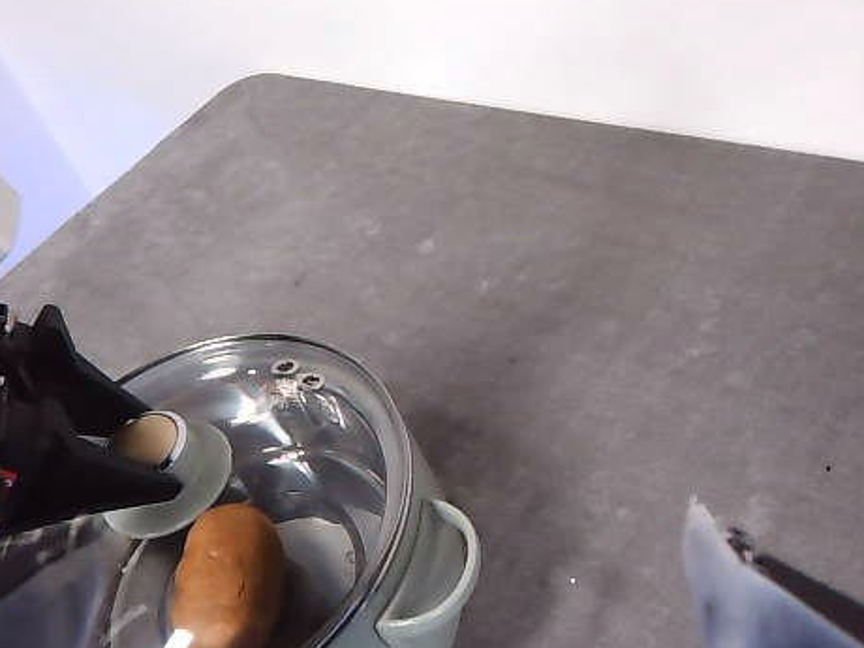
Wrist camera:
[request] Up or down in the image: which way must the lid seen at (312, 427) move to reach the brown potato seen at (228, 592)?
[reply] down
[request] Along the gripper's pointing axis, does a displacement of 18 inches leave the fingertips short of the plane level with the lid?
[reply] no
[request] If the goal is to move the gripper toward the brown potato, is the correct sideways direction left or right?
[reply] left
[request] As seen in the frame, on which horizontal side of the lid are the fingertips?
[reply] right
